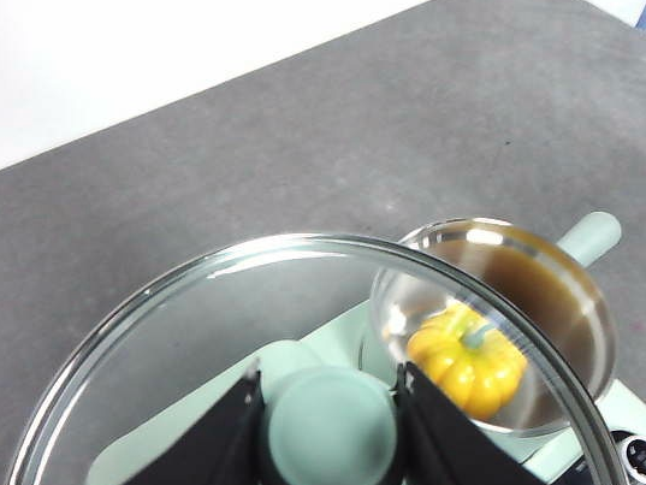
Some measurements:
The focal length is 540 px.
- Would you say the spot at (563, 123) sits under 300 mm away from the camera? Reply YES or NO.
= NO.
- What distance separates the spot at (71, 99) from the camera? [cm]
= 59.4
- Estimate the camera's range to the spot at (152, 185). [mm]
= 588
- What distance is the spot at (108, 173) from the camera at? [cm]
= 59.4
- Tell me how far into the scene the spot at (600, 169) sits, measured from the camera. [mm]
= 646
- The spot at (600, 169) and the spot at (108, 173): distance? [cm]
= 56.1
